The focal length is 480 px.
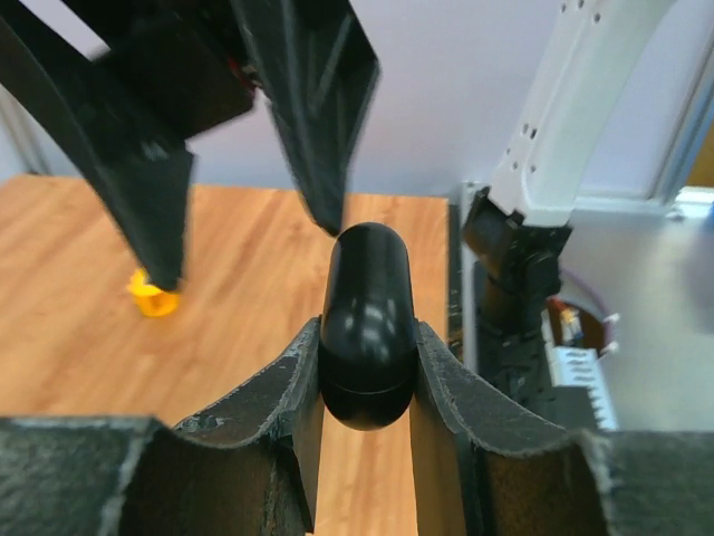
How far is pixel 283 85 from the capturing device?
14.5 cm

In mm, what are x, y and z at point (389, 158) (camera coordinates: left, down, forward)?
(-51, -168, 738)

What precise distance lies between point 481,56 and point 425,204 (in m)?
0.21

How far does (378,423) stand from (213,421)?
0.05m

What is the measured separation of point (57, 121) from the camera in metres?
0.17

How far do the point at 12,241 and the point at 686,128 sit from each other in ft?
3.01

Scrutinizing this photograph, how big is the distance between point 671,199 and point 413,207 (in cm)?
38.0

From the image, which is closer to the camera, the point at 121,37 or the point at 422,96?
the point at 121,37

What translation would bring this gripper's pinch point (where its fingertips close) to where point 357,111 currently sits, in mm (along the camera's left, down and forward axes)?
(4, -77, 31)

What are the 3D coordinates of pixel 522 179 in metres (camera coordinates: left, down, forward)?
(-0.133, -0.071, 0.381)

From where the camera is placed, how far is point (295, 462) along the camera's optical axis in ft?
0.23

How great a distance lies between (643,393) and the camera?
17.02 inches

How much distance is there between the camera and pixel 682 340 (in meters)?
0.48

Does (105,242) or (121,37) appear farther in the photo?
(105,242)

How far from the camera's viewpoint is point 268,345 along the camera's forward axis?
49.6cm

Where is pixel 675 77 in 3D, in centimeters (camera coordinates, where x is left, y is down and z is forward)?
(-41.3, -24.7, 60.6)

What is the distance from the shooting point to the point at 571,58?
0.33m

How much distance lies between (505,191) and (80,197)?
2.114 feet

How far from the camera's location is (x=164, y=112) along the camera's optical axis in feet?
0.69

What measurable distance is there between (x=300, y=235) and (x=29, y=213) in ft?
1.33

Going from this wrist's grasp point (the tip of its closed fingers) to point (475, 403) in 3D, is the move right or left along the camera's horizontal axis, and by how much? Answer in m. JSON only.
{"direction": "right", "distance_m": 0.017}

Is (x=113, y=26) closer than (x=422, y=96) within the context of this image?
Yes

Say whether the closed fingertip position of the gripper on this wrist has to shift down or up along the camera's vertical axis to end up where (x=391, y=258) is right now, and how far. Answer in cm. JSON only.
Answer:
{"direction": "up", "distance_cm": 2.1}

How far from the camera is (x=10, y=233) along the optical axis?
2.192 ft

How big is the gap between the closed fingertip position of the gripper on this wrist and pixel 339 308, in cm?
3.2

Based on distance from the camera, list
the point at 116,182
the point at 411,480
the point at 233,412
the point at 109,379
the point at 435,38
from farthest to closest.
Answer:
the point at 435,38 > the point at 109,379 > the point at 411,480 > the point at 116,182 > the point at 233,412

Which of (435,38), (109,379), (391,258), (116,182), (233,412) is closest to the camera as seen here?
(233,412)
